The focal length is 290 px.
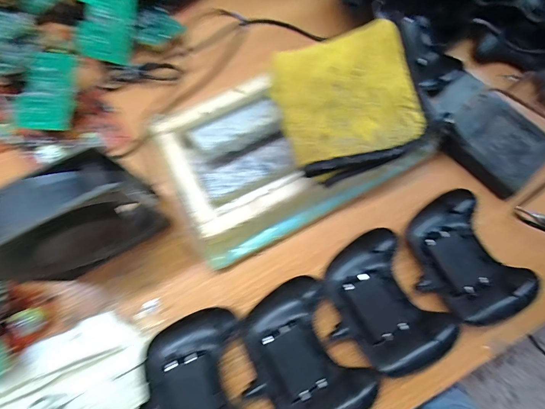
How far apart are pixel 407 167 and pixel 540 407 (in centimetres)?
116.4

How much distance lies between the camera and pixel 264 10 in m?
0.382

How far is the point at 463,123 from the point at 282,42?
0.755 feet

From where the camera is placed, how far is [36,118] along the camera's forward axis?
300 mm

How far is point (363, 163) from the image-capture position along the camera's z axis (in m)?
0.261

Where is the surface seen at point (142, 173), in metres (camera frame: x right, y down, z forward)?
(-0.139, -0.033, 0.308)

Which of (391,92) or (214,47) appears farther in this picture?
(214,47)

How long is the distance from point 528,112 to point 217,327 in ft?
1.297

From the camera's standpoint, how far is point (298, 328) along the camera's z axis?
0.871 feet

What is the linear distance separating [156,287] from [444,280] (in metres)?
0.282

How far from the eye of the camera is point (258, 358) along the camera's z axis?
0.843 ft

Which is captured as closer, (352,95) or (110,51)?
(352,95)

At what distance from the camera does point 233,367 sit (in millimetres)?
253

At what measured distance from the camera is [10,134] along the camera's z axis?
32.0 centimetres

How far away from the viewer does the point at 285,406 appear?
24.6 cm

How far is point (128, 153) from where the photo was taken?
313 millimetres

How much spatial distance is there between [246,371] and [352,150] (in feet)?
0.712

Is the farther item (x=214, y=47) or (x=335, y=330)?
(x=214, y=47)

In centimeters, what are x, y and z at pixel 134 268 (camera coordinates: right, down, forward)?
(-14.0, 6.4, 29.2)

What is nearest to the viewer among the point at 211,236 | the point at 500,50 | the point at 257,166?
the point at 211,236

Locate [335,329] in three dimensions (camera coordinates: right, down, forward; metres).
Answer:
(0.058, 0.114, 0.263)

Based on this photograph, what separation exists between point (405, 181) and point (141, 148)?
0.960 ft

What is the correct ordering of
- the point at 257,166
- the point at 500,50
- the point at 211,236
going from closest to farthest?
the point at 211,236 < the point at 257,166 < the point at 500,50
